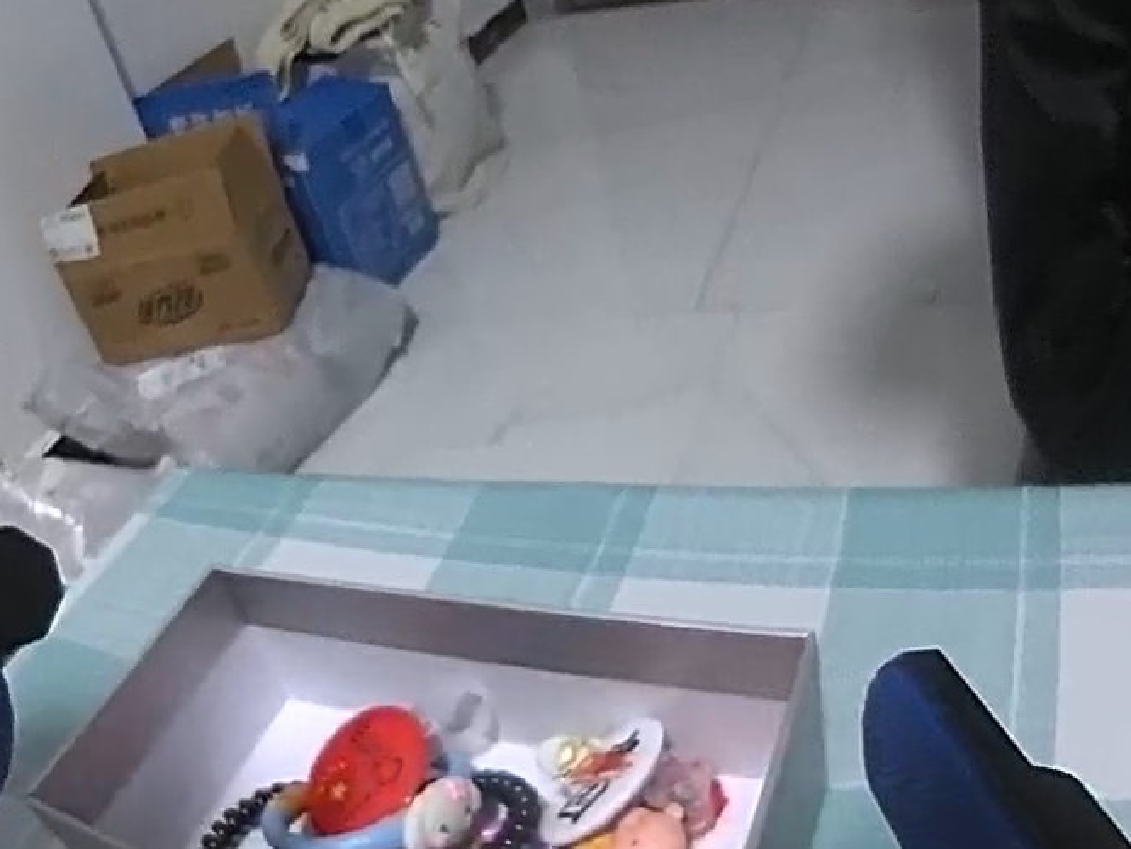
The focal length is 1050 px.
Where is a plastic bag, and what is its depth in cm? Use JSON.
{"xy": [250, 404], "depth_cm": 116.9}
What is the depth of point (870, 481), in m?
0.929
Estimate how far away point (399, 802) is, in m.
0.247
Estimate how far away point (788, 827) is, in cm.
20.5
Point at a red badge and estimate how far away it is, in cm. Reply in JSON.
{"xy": [374, 764], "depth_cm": 26.3}
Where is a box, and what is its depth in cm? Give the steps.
Pixel: (175, 252)
Opposite edges: (64, 284), (290, 213)
Apparent size = sqrt((290 - 64)^2 + (284 - 213)^2) = 237 px
Real size ≈ 29.3 cm
Depth = focal length * real size / apparent size = 1050 * 29.3 / 237 = 129.8 cm
